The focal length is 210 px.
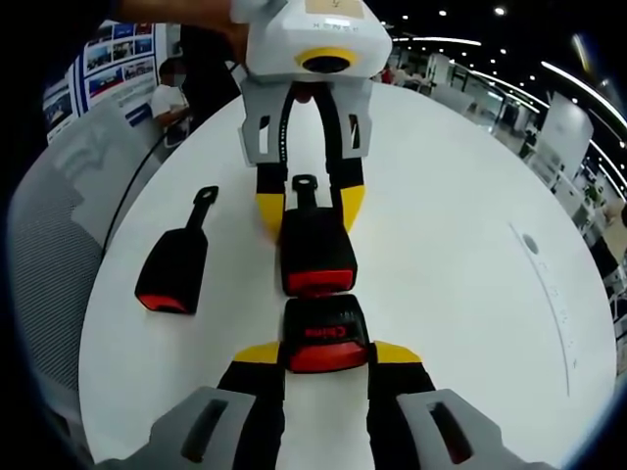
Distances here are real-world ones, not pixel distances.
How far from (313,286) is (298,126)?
1.174 feet

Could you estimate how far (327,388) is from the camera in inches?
4.50

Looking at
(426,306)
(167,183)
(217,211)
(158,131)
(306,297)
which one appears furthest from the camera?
(158,131)

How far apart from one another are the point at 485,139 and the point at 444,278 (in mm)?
843

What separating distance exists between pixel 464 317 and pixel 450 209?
6.01 inches

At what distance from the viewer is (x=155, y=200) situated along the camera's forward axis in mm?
223

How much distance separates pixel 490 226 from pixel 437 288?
0.545ft

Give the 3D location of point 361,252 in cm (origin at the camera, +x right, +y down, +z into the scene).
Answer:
(3.8, 0.8, 18.7)

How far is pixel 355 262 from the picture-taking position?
5.65 inches

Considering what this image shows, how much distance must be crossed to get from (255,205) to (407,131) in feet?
1.34

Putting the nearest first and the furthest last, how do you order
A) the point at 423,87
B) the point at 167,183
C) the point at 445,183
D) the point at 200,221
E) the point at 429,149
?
1. the point at 200,221
2. the point at 167,183
3. the point at 445,183
4. the point at 429,149
5. the point at 423,87

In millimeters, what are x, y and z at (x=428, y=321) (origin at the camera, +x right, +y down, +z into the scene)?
(89, 65, 146)

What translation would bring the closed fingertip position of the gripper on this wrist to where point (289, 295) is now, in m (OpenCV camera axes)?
(-0.027, -0.023, 0.022)

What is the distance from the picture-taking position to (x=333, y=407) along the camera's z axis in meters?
0.10

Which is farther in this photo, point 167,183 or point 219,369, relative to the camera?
point 167,183

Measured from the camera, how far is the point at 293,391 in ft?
0.37

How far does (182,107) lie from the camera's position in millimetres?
1102

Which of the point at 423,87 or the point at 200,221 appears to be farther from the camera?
the point at 423,87

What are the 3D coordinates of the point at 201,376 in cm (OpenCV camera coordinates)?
(-8.5, 9.6, 10.8)

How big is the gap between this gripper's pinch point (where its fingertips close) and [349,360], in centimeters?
2.5

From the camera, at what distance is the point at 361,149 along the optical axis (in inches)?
6.05

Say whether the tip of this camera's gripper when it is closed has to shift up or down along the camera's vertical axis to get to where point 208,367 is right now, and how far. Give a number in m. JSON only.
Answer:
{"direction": "down", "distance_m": 0.028}

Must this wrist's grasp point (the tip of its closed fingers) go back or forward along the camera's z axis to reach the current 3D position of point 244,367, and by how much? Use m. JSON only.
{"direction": "back", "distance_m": 0.052}

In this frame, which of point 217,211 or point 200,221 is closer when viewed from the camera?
point 200,221

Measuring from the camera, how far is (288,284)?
13.9 centimetres

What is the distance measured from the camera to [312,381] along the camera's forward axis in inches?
4.60

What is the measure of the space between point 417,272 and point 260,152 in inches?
6.59
